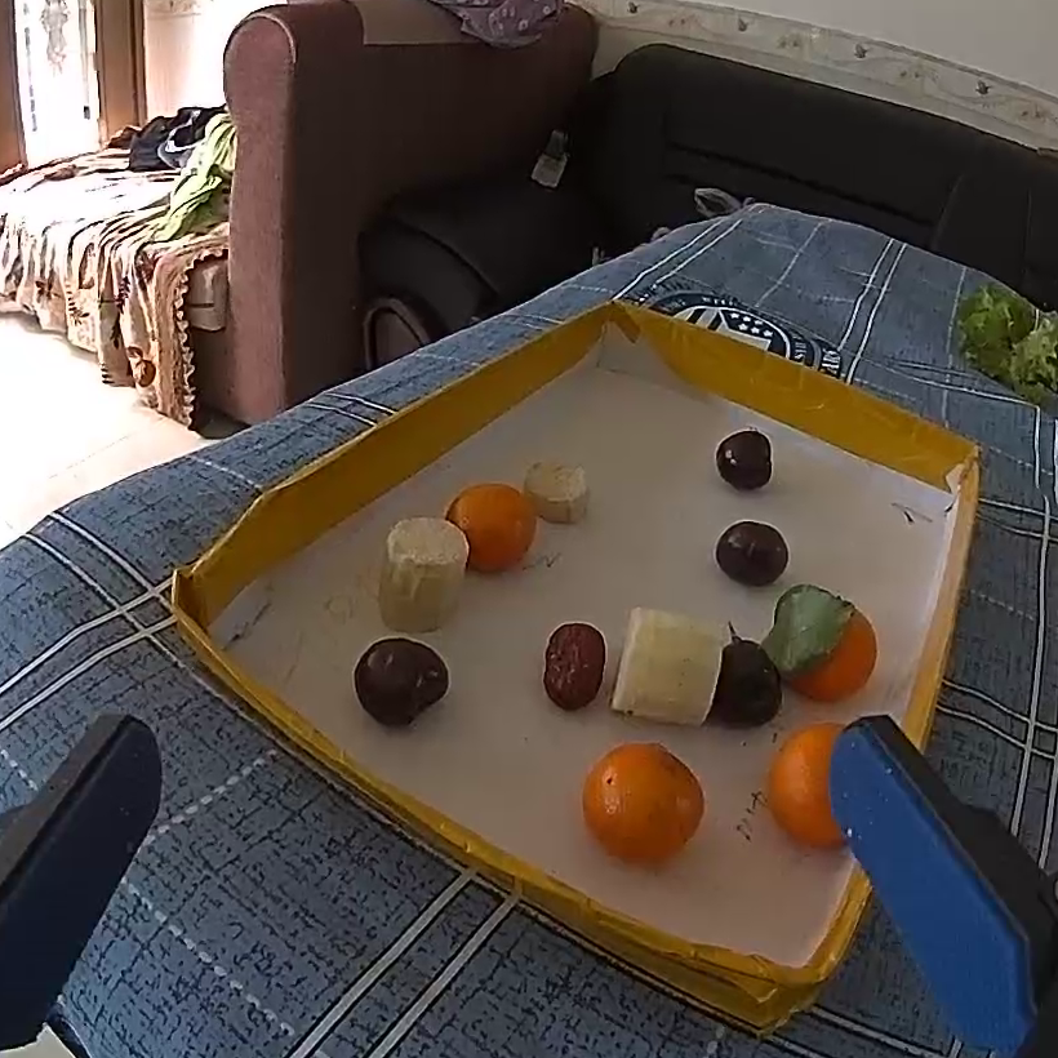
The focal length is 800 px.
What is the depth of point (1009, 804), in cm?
22.7
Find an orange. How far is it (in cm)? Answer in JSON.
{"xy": [640, 799], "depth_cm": 19.8}
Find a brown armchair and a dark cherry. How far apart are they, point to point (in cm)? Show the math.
Brown armchair: at (360, 99), depth ≈ 126.6 cm
Dark cherry: at (404, 676), depth ≈ 23.5 cm
Difference in the image plane ≈ 76.8 cm
Depth difference = 126.6 - 23.5 = 103.1 cm
Total distance = √(difference in the image plane² + depth difference²) = √(76.8² + 103.1²) = 128.6 cm
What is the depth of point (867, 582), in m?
0.320
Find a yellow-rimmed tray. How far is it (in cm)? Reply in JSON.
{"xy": [747, 915], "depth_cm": 19.4}
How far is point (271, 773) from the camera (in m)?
0.220
